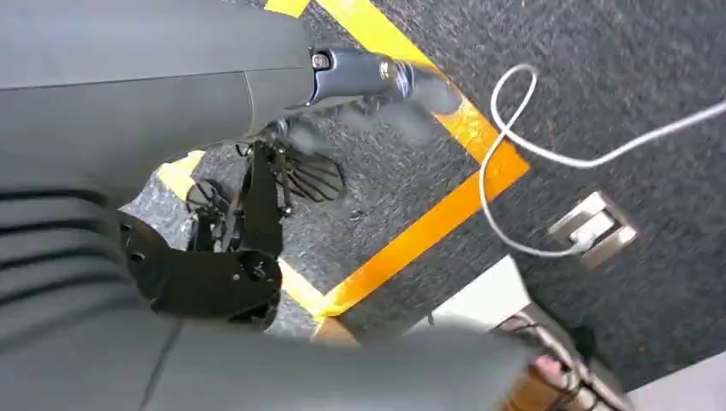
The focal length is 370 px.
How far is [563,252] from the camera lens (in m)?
0.808

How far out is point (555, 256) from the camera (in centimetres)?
81.5
